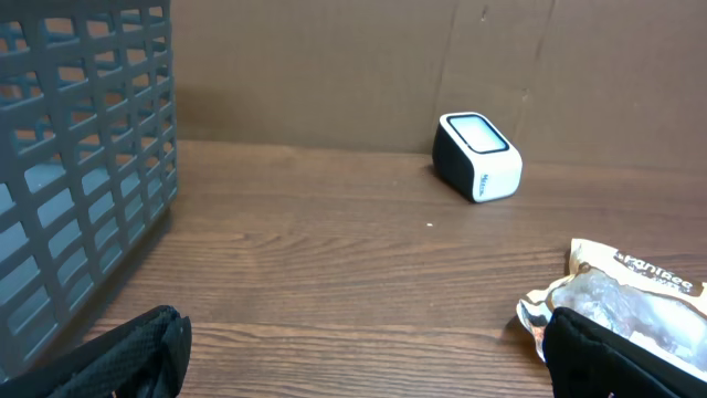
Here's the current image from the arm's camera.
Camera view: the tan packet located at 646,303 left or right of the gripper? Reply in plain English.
With respect to the fingers, the tan packet located at 646,303 is located on the right.
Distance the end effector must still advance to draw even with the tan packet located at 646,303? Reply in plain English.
Looking down the gripper's axis, the fingertips are behind the tan packet located at 646,303 by 170 millimeters.
